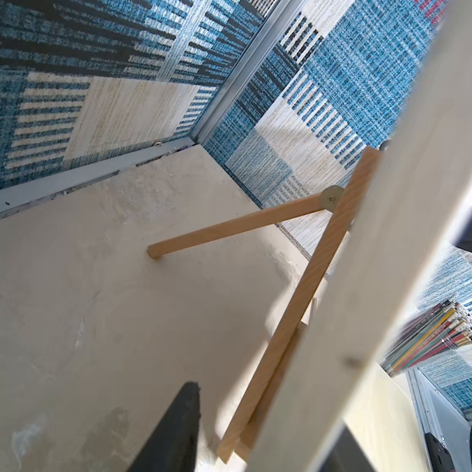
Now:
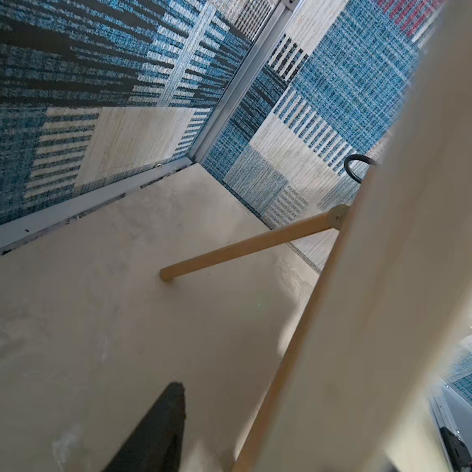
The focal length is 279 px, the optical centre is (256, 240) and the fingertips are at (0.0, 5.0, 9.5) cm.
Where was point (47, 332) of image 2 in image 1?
[18, 315]
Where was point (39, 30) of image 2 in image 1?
out of view
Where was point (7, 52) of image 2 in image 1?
out of view
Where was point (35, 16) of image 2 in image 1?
out of view
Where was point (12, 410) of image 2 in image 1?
out of view
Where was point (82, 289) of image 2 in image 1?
[62, 271]
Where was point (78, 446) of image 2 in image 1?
[41, 438]
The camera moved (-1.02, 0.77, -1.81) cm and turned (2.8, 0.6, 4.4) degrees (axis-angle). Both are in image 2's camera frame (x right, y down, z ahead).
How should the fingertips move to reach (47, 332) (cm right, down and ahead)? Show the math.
Same point in image 1: (18, 315)
Lens distortion: small
With the camera's turn undone = (18, 315) rotated by (-2.8, -0.6, -4.4) degrees = (16, 349)
Disparity in x = 16 - 47 = -31 px
Pixels from centre = 16 - 256 = -240 px
Depth = (focal length * move right - pixels from centre * move ahead) / disparity = (279 * (-1.02) - (-240) * (-1.81)) / (-31) = (-284.58 - 434.4) / (-31) = -718.98 / (-31) = 23.2 cm
Right of the camera ~ -17.5 cm
Down from the camera ~ 7.3 cm
Offset = (right, down, depth) - fingertips = (-17.5, 7.3, 23.2) - (0.0, 5.0, 9.5) = (-17.5, 2.3, 13.7) cm
Between the fingers? no
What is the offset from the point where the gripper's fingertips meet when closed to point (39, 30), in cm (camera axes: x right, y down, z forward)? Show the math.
Same point in image 1: out of view, so can't triangulate
Depth ~ 20.0 cm
Right of the camera ~ -15.6 cm
Down from the camera ~ -14.2 cm
Offset = (right, down, depth) - fingertips = (-15.6, -14.2, 20.0) - (0.0, 5.0, 9.5) = (-15.6, -19.2, 10.5) cm
Between the fingers? no
